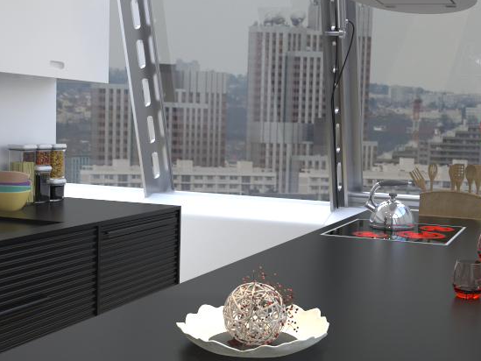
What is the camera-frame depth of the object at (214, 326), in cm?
174.2
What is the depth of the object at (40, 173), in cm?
421.0
